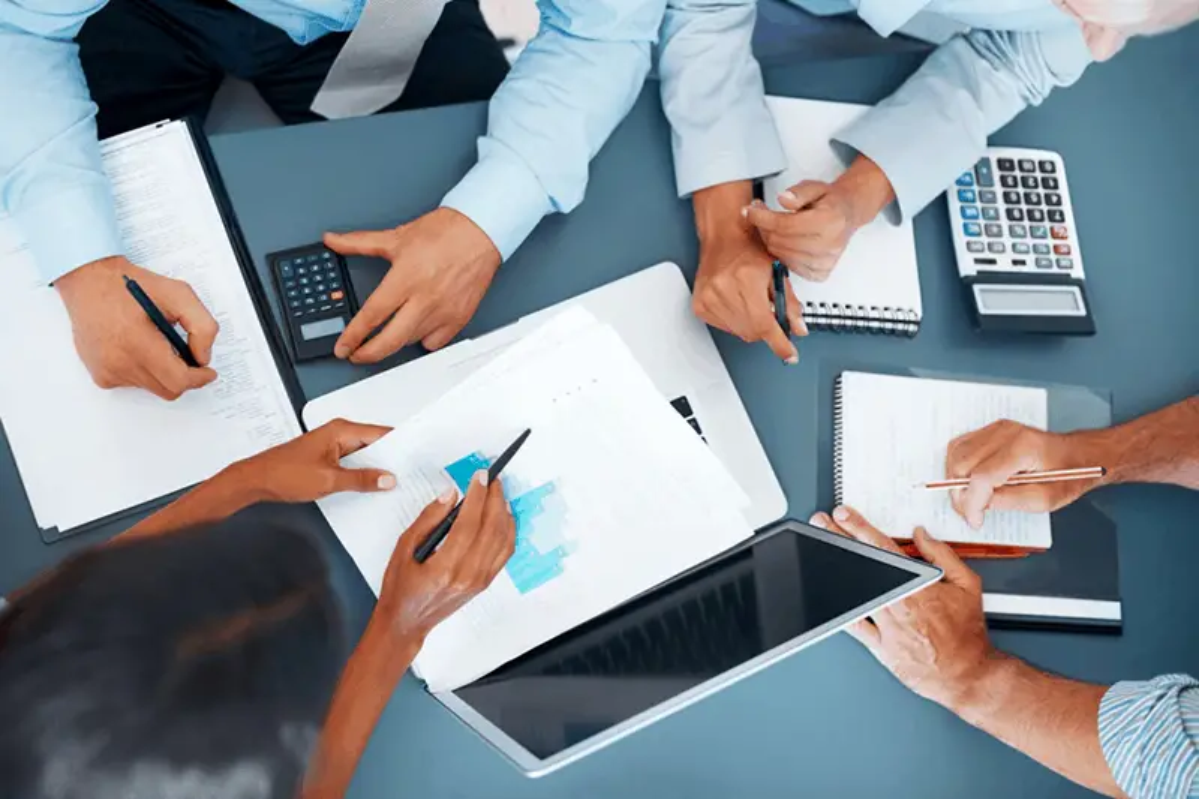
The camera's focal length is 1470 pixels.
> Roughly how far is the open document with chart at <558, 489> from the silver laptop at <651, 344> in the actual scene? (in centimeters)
About 15.8 cm apart.
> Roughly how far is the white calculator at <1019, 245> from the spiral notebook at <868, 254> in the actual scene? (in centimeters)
About 12.3 cm apart.
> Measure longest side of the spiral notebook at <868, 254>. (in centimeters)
Estimated 19.8 cm.
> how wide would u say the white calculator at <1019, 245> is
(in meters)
Close to 0.097 m.
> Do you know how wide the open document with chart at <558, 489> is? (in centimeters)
roughly 18.9 cm
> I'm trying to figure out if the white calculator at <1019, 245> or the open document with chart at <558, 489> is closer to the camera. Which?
The open document with chart, I think.
